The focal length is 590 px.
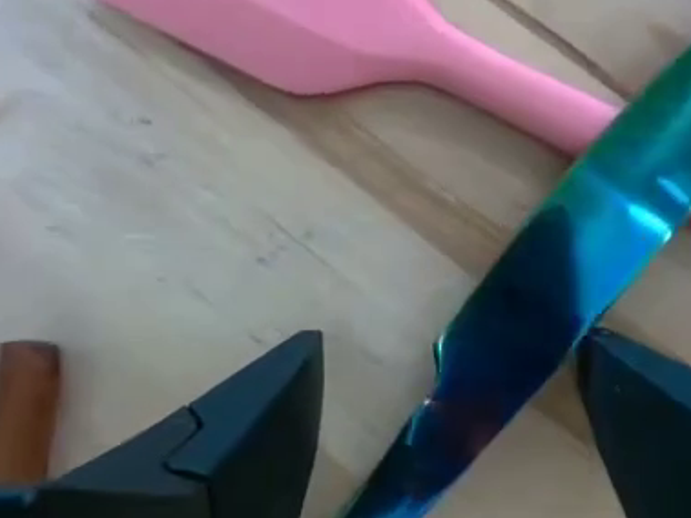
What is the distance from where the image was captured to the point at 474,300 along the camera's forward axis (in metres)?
0.09

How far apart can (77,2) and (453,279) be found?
0.08 metres

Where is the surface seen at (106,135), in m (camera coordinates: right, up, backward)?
(-0.039, 0.020, -0.103)

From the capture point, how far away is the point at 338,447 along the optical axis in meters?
0.10

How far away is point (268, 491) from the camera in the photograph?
7.6cm

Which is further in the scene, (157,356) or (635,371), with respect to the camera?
(157,356)

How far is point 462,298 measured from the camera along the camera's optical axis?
0.309ft

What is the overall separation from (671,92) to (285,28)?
0.06 meters

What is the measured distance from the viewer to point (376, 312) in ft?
0.32

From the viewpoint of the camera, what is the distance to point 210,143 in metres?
0.10

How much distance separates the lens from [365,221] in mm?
97

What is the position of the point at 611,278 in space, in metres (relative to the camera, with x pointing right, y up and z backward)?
(0.038, -0.003, -0.081)

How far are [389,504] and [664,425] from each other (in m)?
0.04

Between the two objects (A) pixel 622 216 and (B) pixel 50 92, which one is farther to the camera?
(B) pixel 50 92

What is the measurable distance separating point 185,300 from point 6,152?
0.130 feet

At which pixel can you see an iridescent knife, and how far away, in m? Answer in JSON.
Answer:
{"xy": [558, 281], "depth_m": 0.083}

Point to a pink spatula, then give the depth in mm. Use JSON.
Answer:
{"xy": [303, 0], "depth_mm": 95}

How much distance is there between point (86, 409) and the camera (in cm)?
10.3
